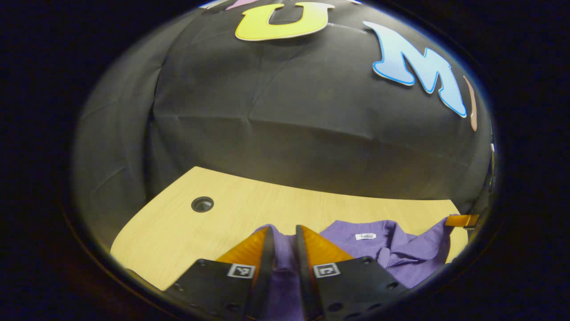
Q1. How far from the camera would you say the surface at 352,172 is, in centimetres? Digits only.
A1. 33.9

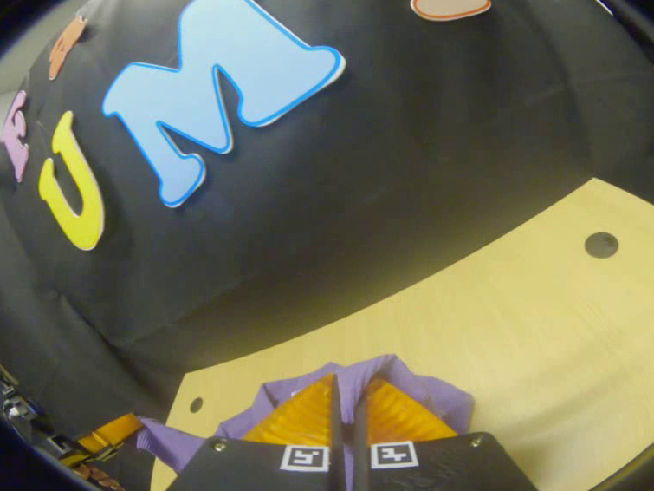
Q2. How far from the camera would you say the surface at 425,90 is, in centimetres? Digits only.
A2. 26.3

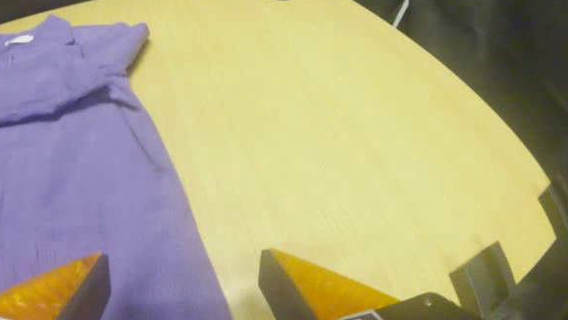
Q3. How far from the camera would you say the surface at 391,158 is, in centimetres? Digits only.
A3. 30.0

